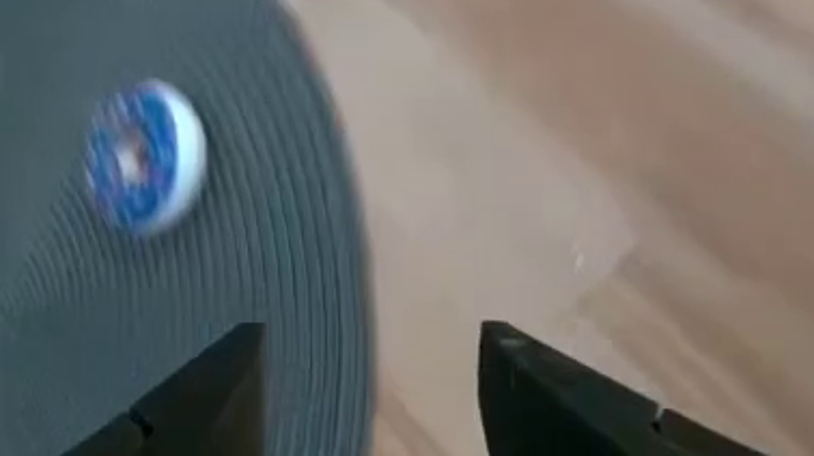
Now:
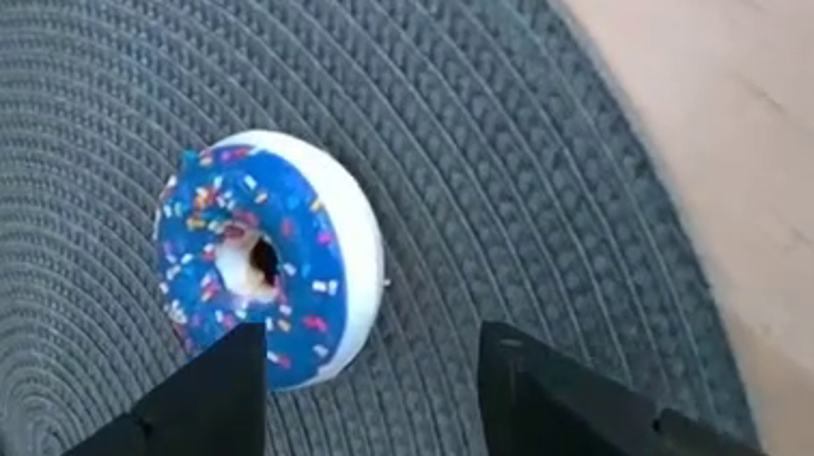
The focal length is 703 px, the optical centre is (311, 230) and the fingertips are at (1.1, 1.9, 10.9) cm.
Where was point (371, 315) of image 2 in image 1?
[196, 182]
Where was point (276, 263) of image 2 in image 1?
[147, 154]
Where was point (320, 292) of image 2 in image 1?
[164, 164]
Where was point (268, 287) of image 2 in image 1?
[140, 172]
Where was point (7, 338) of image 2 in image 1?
out of view
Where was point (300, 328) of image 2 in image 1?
[151, 186]
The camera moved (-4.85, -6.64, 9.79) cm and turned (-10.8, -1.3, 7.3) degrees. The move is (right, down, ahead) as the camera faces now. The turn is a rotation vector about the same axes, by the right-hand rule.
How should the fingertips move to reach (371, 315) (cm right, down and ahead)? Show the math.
In image 1: (196, 182)
Lens distortion: small
With the camera's turn undone = (196, 182) rotated by (10.8, 1.3, -7.3) degrees = (195, 61)
Parallax in y = 61 - 315 = -254 px
Pixels from centre = 61 - 230 = -169 px
Depth = (focal length · move down - pixels from centre · move ahead) / parallax = (703 · (-6.64) - (-169) · 9.79) / (-254) = (-4667.92 - (-1654.51)) / (-254) = -3013.41 / (-254) = 11.9 cm
Right of the camera = (x - centre x) · depth / focal length = (371 - 311) · 11.9 / 703 = 1.0 cm
Down from the camera = (y - centre y) · depth / focal length = (315 - 230) · 11.9 / 703 = 1.4 cm
From the fingertips = (right, down, depth) - fingertips = (1.0, 1.4, 11.9) - (1.1, 1.9, 10.9) = (-0.1, -0.5, 1.0) cm
If I closed now, would that point be between the fingertips? maybe
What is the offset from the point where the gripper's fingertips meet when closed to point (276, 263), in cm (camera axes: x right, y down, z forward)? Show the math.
In image 1: (147, 154)
Lens distortion: small
With the camera's turn undone = (147, 154) rotated by (10.8, 1.3, -7.3) degrees = (141, 38)
Parallax in y = 38 - 263 = -225 px
Pixels from centre = 38 - 230 = -192 px
Depth = (focal length · move down - pixels from centre · move ahead) / parallax = (703 · (-6.64) - (-192) · 9.79) / (-225) = (-4667.92 - (-1879.68)) / (-225) = -2788.24 / (-225) = 12.4 cm
Right of the camera = (x - centre x) · depth / focal length = (276 - 311) · 12.4 / 703 = -0.6 cm
Down from the camera = (y - centre y) · depth / focal length = (263 - 230) · 12.4 / 703 = 0.6 cm
From the fingertips = (right, down, depth) - fingertips = (-0.6, 0.6, 12.4) - (1.1, 1.9, 10.9) = (-1.7, -1.3, 1.5) cm
If I closed now, would that point be between the fingertips? no
